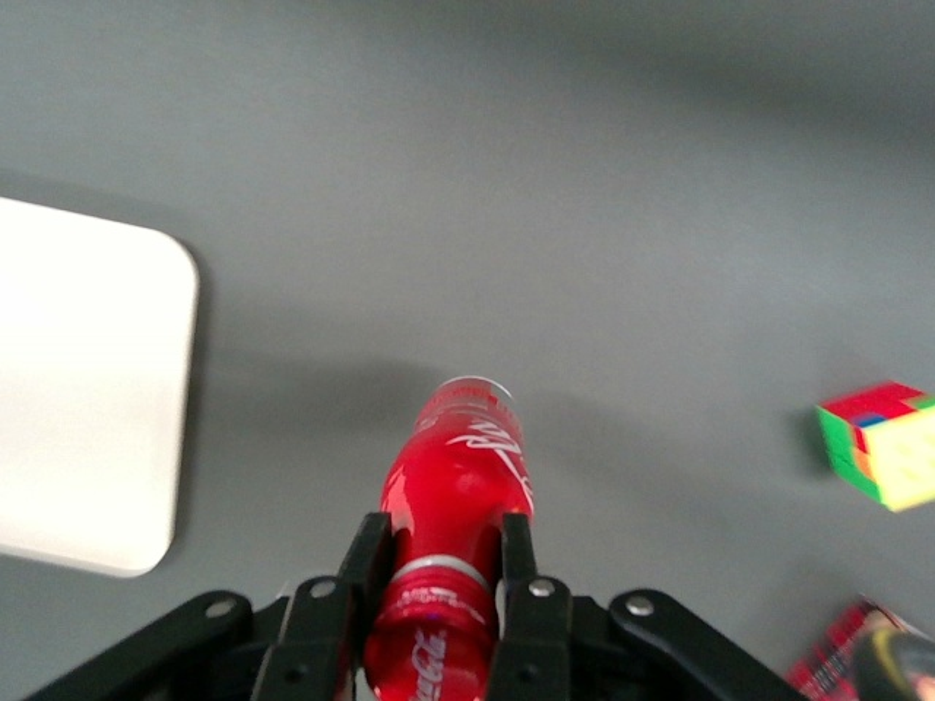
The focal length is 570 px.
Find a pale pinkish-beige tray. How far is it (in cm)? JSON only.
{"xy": [79, 396], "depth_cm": 40.3}
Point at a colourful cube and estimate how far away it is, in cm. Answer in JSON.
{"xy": [877, 443], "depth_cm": 35.1}
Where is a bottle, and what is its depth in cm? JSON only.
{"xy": [456, 466], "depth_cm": 17.7}
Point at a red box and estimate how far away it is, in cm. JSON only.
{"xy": [834, 660], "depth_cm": 42.7}
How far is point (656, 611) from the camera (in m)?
0.10
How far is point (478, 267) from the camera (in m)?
0.38
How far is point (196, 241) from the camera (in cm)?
38.2
